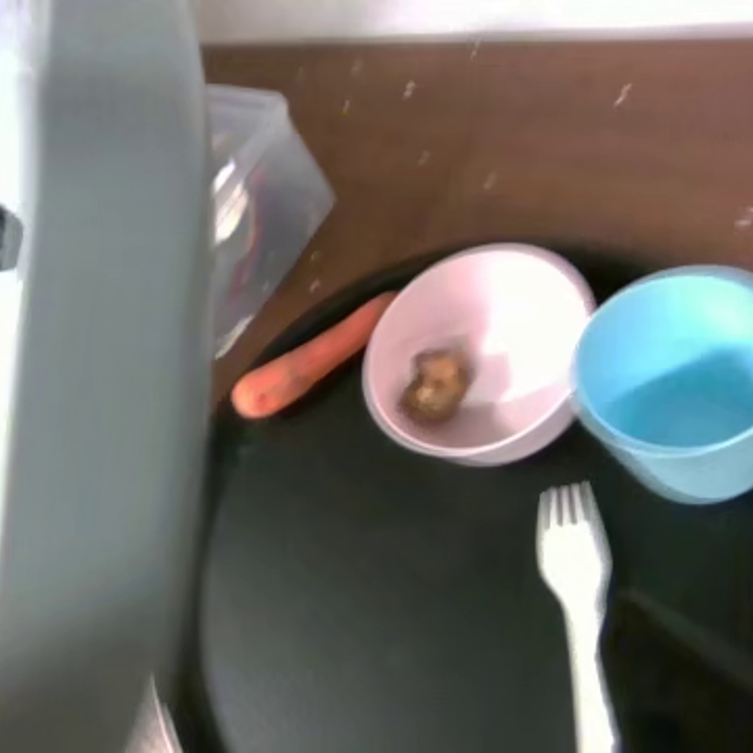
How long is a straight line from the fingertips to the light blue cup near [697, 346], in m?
0.258 metres
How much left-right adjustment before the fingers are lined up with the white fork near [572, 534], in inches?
right by 5.0 inches
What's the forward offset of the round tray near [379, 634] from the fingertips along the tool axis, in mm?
193 millimetres
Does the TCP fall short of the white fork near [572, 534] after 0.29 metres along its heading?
nope
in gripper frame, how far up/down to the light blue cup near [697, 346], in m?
down by 0.035 metres
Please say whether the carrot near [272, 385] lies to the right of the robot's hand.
nope
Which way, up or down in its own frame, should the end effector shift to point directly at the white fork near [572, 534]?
down
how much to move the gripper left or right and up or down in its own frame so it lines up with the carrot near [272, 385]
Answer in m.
left by 0.016 metres; down by 0.119 metres
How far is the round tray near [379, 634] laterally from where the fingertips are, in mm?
right by 43 millimetres
